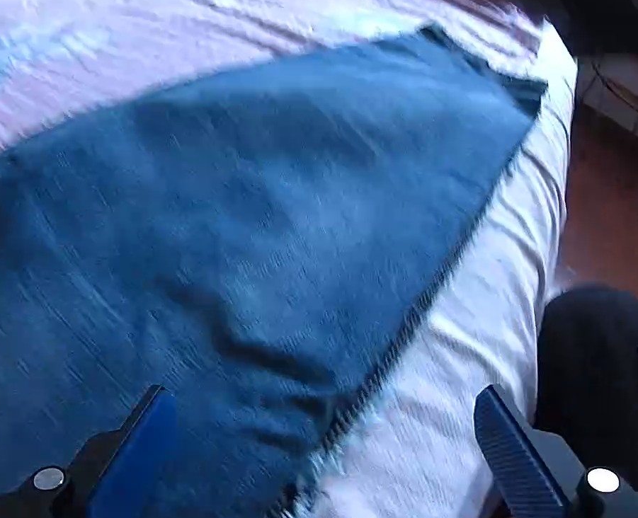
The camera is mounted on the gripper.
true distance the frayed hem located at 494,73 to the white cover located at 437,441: 38 cm
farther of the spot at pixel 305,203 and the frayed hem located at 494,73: the frayed hem located at 494,73
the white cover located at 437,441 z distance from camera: 14 cm
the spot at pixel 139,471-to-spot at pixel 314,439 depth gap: 4 cm
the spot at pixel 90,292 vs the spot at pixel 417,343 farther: the spot at pixel 417,343
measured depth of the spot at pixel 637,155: 186 cm
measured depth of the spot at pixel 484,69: 39 cm
